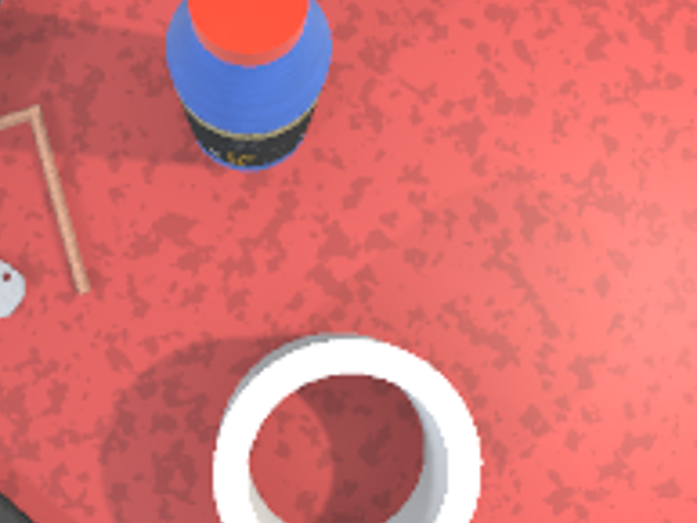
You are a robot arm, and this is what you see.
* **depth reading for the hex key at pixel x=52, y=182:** 13.8 inches
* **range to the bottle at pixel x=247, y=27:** 8.4 inches
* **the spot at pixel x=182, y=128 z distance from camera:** 14.3 inches
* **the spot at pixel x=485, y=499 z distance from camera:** 14.7 inches
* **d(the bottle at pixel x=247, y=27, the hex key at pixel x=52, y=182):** 6.7 inches
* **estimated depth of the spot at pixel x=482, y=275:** 14.8 inches
